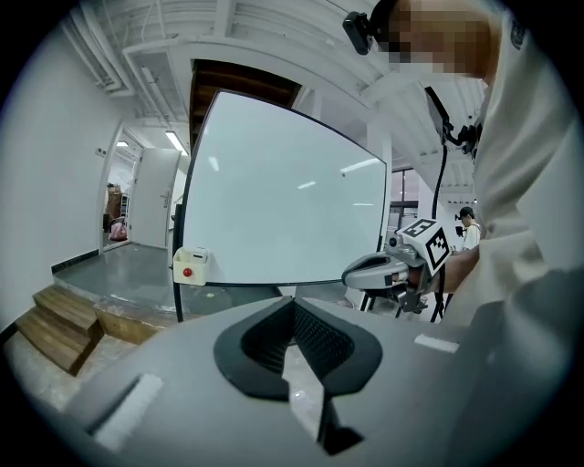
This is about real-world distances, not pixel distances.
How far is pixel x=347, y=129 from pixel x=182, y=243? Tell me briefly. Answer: About 2.575 metres apart.
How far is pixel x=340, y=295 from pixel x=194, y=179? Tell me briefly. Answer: About 1.971 metres apart.
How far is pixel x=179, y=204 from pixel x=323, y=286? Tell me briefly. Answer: About 1.985 metres apart.
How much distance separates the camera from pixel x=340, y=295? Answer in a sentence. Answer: I'd say 1.736 metres.
